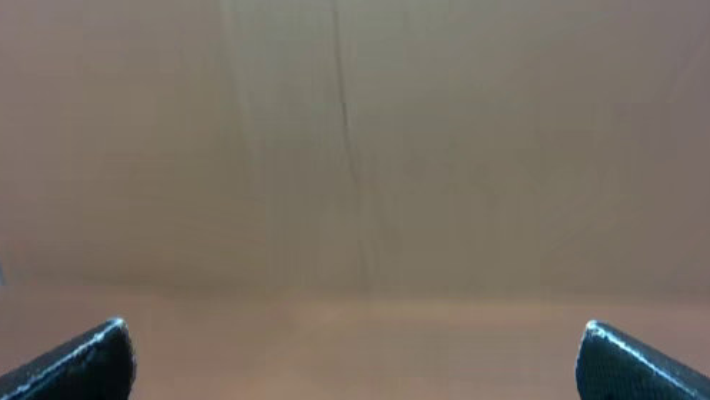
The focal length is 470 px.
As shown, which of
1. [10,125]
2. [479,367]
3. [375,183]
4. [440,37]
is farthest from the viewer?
[10,125]

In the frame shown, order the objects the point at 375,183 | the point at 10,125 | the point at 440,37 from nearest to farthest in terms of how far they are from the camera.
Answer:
1. the point at 440,37
2. the point at 375,183
3. the point at 10,125

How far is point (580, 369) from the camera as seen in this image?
96 mm

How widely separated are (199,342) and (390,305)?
24.9cm

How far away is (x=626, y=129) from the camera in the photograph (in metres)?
0.541

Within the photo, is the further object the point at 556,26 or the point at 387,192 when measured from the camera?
the point at 387,192

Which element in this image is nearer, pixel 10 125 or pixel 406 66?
pixel 406 66

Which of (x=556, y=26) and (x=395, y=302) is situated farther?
(x=395, y=302)

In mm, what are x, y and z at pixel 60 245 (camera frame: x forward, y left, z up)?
(852, 543, -82)

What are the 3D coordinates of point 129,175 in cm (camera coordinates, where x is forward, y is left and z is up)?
(74.3, 36.4, 4.1)

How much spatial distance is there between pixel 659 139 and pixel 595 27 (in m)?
0.152

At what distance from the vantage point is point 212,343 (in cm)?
58.8

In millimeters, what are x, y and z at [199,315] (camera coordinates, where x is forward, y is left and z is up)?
(665, 221, -163)

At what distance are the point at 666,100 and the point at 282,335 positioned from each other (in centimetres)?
53.1

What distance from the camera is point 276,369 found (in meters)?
0.518

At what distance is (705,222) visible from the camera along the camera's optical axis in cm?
55.5

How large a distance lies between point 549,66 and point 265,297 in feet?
1.632

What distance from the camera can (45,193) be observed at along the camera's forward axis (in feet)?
2.694

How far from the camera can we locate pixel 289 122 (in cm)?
63.5

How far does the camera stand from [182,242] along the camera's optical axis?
29.80 inches

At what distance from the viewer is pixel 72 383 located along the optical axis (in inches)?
3.01

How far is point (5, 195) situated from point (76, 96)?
0.290m

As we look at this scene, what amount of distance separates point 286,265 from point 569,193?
1.351 ft
